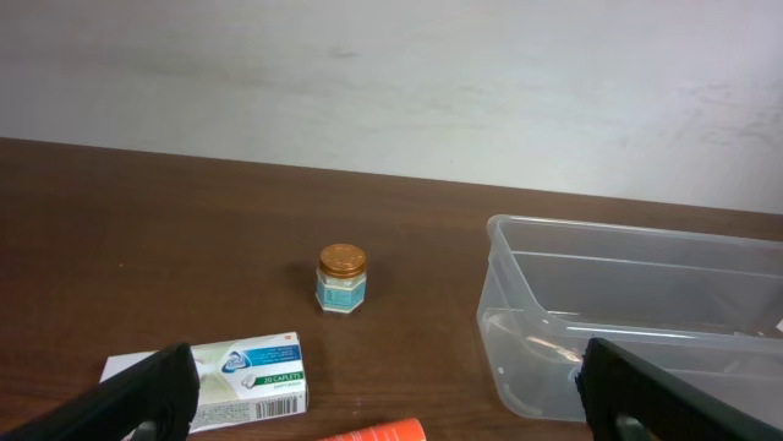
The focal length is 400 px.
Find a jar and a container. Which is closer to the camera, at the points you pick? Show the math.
Jar: at (344, 259), depth ≈ 33.8 cm
Container: at (673, 293), depth ≈ 37.3 cm
Depths: 33.8 < 37.3
Closer: jar
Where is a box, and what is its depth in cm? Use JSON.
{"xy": [251, 368], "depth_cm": 26.1}
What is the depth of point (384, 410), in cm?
27.7
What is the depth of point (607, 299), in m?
0.376
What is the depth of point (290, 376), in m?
0.260
